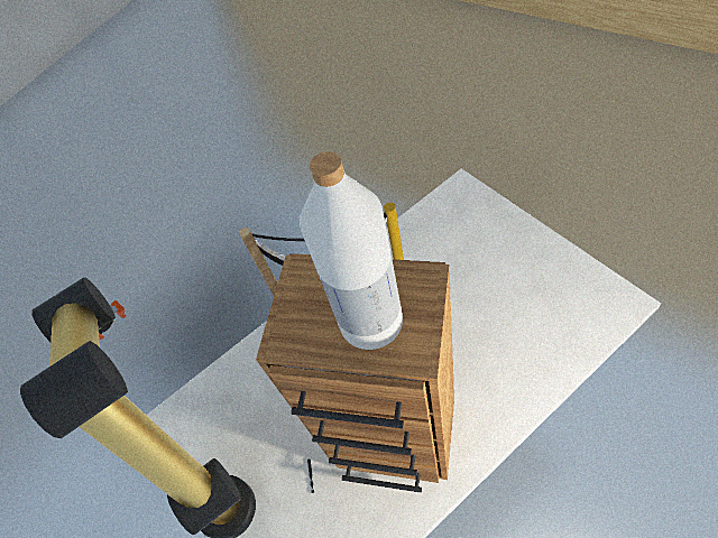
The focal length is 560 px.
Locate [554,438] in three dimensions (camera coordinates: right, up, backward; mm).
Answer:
(654, -568, -1898)

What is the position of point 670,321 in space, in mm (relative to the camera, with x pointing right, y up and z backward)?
(1125, -189, -2061)

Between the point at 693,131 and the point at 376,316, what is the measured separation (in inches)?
95.91

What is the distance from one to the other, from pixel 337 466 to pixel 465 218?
28.71 inches

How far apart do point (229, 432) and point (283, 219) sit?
1451 millimetres

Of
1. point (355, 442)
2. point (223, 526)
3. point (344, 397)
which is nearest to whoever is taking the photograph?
point (344, 397)

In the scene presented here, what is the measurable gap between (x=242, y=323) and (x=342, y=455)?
1322 millimetres

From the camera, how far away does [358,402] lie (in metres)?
0.814

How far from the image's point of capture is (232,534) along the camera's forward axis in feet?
3.743

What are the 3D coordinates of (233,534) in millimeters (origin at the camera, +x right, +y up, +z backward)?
(-255, -540, -1142)

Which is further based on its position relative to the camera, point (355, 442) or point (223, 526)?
point (223, 526)

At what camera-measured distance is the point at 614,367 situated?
2000 mm

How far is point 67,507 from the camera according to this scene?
79.52 inches

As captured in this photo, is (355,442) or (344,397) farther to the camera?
(355,442)

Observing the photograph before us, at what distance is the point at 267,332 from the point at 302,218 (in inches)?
10.44

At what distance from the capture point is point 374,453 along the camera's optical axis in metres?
1.042

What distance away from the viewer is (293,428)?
1.277 metres

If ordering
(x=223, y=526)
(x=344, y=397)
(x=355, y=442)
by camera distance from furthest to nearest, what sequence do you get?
(x=223, y=526)
(x=355, y=442)
(x=344, y=397)

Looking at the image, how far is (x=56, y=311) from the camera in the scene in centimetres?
98.9

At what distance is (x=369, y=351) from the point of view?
75.3 centimetres

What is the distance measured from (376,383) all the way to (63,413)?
432 millimetres

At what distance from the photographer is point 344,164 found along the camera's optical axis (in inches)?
107.98
